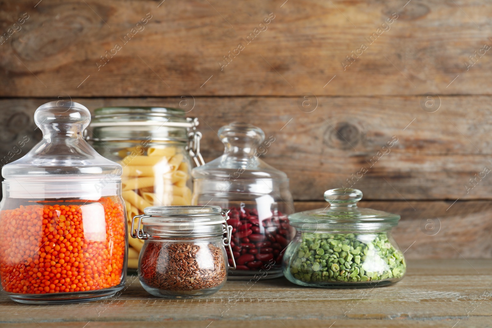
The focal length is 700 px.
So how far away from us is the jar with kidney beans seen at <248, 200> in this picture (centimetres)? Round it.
78 centimetres from the camera.
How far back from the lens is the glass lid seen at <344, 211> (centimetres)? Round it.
It's 75 centimetres away.
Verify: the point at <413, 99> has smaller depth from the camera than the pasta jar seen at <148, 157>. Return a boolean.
False
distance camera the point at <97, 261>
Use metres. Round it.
The camera is 0.67 metres from the point at <97, 261>.
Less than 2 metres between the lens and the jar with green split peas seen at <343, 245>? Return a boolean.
True
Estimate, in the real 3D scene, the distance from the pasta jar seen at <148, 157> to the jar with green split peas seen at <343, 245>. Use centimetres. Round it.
Somewhere around 24 centimetres.
